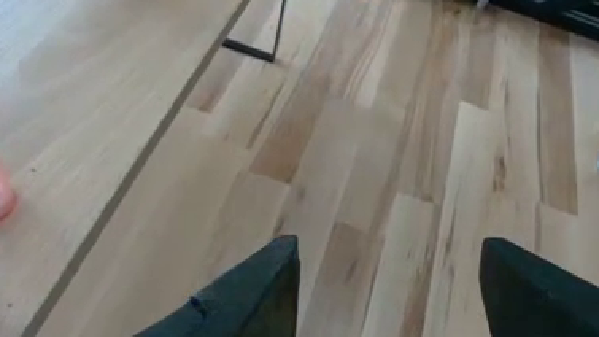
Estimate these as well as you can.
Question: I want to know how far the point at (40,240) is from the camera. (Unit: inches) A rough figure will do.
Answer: The camera is 9 inches from the point at (40,240).

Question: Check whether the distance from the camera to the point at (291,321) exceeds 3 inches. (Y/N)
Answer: Y

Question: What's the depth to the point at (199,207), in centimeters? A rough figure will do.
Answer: 41 centimeters.

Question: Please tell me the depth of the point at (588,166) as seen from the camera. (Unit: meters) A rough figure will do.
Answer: It's about 0.51 meters away.

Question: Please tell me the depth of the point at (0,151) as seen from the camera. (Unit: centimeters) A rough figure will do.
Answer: Roughly 25 centimeters from the viewpoint.

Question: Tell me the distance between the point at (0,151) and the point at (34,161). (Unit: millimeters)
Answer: ~15 millimeters

